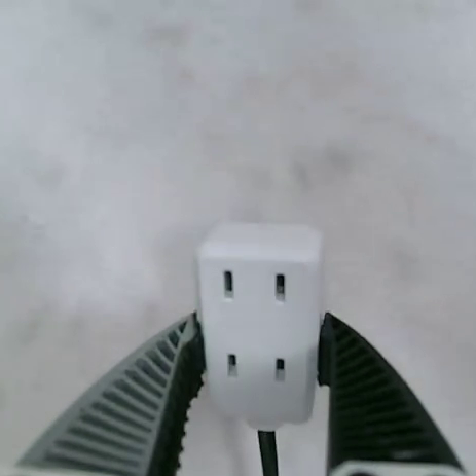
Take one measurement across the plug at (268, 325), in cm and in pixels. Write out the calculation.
Actual span ≈ 2.8 cm
Opposite edges: (201, 327), (318, 325)
Span in pixels = √((318 - 201)² + (327 - 325)²) = 117 px
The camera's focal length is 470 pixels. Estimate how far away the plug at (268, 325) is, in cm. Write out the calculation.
Distance from the camera = focal length · actual span / span in pixels = 470 · 2.8 / 117 = 11.2 cm
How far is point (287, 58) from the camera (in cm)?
10.9
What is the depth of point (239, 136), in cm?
11.7
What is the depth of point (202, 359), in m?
0.118
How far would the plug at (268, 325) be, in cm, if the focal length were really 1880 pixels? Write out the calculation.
Distance from the camera = focal length · actual span / span in pixels = 1880 · 2.8 / 117 = 45.0 cm
